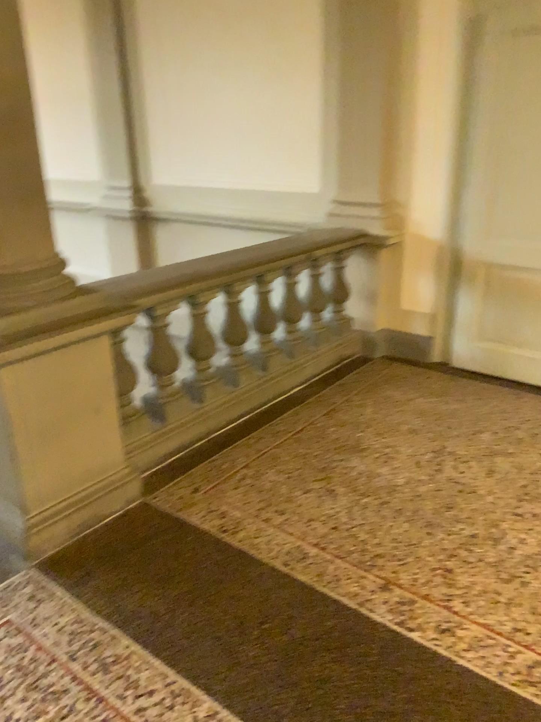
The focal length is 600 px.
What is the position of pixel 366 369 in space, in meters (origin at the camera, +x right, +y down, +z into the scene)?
(0.67, 0.11, 4.10)

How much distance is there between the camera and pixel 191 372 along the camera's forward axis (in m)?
3.30

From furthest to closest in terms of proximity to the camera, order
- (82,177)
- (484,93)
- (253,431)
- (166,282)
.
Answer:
(484,93), (253,431), (166,282), (82,177)

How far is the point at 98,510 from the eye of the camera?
8.38ft

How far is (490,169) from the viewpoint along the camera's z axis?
11.9 ft

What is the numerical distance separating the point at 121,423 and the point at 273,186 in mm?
2496

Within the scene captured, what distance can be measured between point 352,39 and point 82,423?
122 inches

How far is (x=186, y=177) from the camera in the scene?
16.2ft

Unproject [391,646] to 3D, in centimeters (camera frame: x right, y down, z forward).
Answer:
(39, 93, 189)

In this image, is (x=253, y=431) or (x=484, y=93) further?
(x=484, y=93)

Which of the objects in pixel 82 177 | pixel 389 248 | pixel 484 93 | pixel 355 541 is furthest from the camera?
pixel 389 248

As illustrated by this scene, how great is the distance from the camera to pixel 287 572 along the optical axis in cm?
223

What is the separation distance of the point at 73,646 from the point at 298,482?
48.0 inches

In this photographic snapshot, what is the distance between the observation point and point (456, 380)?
3873 mm

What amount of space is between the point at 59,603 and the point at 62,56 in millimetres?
1906

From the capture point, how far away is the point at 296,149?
448 cm

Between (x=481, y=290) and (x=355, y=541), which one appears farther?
(x=481, y=290)

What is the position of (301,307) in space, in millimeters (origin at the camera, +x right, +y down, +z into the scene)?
(214, -304, 3971)

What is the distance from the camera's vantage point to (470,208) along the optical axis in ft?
12.3

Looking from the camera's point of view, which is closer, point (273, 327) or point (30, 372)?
point (30, 372)

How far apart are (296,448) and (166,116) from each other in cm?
313

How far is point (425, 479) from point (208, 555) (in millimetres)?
1097

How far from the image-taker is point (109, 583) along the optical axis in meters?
2.20
